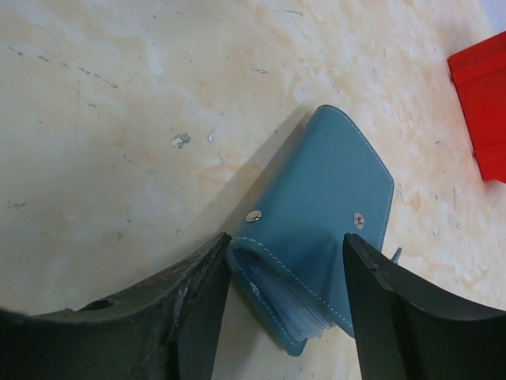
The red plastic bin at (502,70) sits 342 millimeters from the camera.
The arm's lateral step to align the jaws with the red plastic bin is 213 millimeters to the right.
